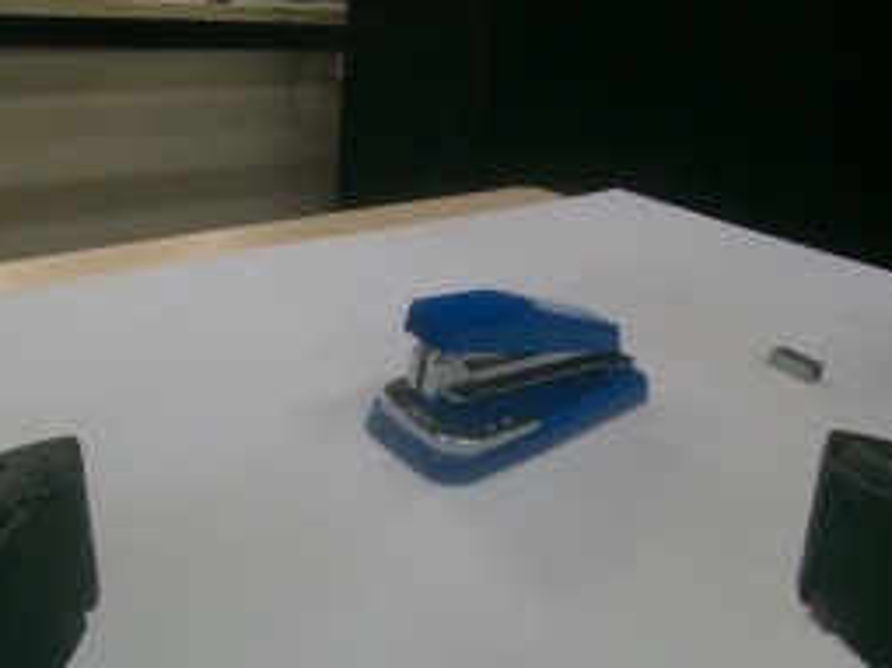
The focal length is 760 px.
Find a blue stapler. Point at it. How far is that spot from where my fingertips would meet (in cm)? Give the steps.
Where the fingertips would meet: at (435, 466), depth ≈ 11.4 cm
Blue stapler: at (522, 372), depth ≈ 31.1 cm
Ahead = object depth − fingertip depth = 31.1 − 11.4 = 19.7 cm
Right of the fingertips ≈ 5.2 cm
Down from the fingertips ≈ -2.6 cm
Total distance = √(ahead² + right² + down²) = √(19.7² + 5.2² + (-2.6)²) = 20.5 cm
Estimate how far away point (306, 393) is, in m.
0.336
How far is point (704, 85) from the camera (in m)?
0.984
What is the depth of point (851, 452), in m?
0.084
